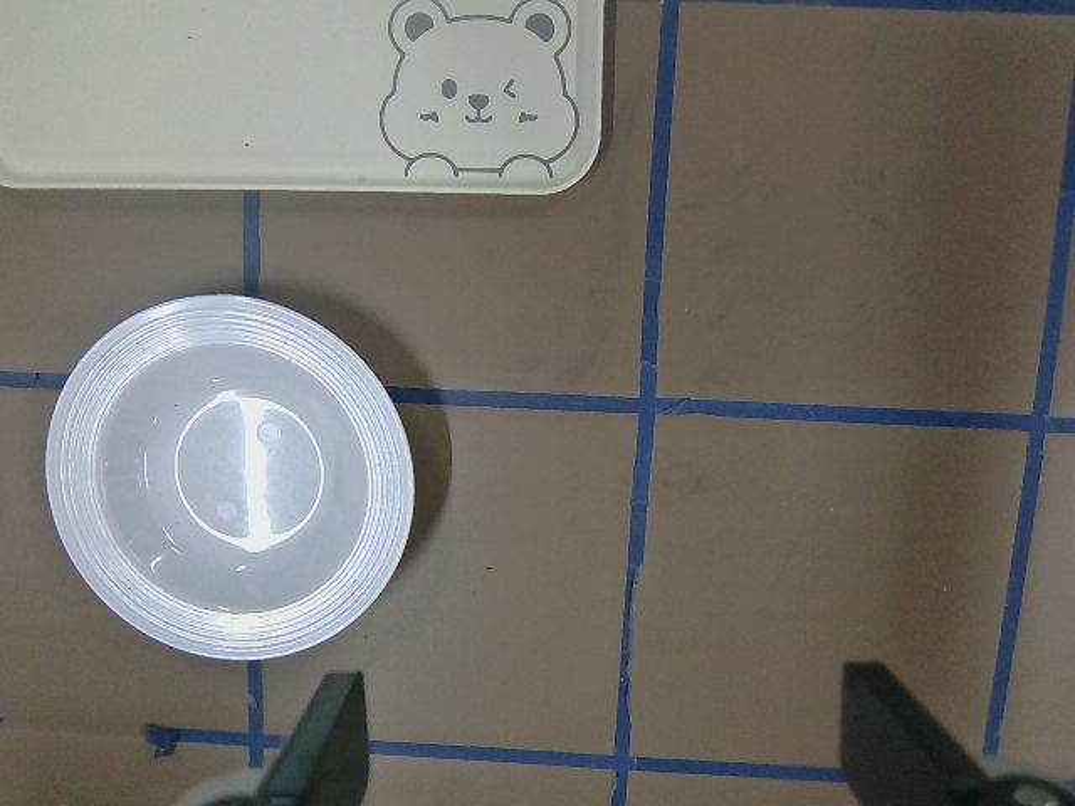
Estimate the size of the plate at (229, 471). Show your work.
Physical span ≈ 22.1 cm
Edges: (47, 477), (412, 477)
Span in the image = 412 − 47 = 365 px
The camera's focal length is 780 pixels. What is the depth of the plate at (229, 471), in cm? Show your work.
Depth = focal length × physical span / span in the image = 780 × 22.1 / 365 = 47.2 cm
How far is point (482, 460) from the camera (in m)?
0.490
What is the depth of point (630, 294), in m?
0.471
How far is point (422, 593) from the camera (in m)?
0.505
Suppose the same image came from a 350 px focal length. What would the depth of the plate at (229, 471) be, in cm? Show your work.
Depth = focal length × physical span / span in the image = 350 × 22.1 / 365 = 21.2 cm
